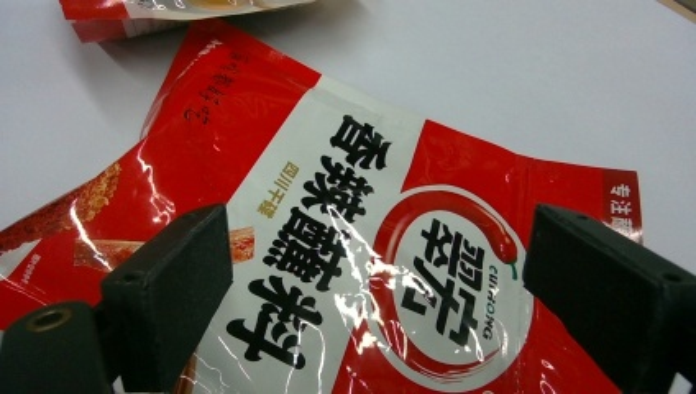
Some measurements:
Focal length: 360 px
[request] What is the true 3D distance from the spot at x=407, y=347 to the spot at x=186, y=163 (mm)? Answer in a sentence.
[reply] The distance of the spot at x=407, y=347 from the spot at x=186, y=163 is about 97 mm.
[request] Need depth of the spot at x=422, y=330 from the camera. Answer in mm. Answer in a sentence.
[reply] The range from the camera to the spot at x=422, y=330 is 122 mm.
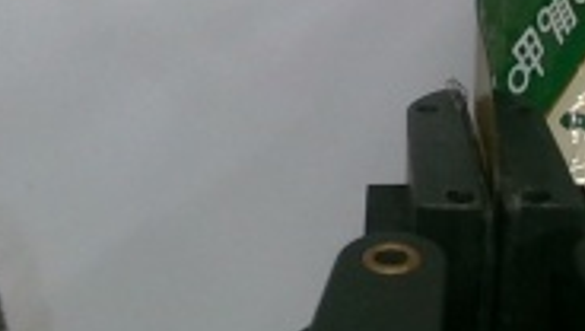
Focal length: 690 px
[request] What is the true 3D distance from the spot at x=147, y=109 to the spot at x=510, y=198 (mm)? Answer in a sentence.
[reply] The distance of the spot at x=147, y=109 from the spot at x=510, y=198 is about 99 mm.
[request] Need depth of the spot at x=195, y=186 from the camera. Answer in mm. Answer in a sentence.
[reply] The range from the camera to the spot at x=195, y=186 is 149 mm.
